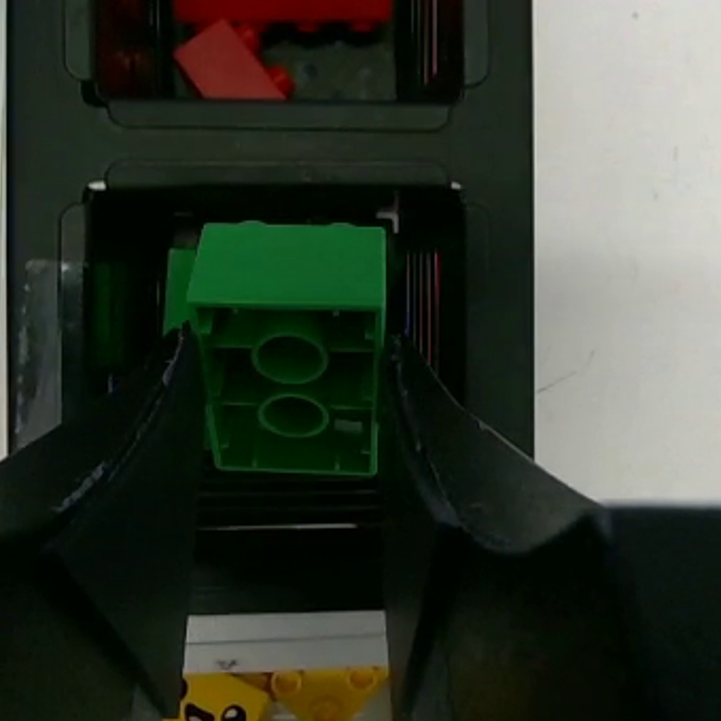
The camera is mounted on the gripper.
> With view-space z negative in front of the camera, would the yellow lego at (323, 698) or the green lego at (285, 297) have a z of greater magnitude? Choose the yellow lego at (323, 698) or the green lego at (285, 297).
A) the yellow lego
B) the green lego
A
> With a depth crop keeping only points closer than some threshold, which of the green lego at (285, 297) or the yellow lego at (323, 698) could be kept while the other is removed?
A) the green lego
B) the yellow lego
A
